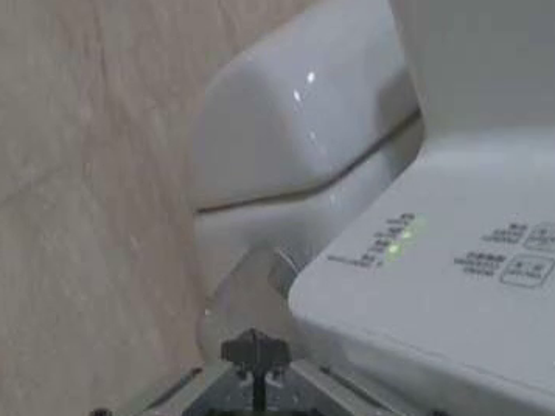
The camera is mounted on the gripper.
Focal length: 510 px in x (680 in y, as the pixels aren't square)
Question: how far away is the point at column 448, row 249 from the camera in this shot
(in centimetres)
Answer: It's about 18.0 cm away.

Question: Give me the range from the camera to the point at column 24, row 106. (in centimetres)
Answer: Around 30.8 cm.

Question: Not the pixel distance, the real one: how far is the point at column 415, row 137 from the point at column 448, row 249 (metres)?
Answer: Looks like 0.119 m.

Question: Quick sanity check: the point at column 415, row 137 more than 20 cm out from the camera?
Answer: yes

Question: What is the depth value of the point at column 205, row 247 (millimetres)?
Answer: Somewhere near 352 mm.

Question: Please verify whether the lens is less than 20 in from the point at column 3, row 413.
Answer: yes

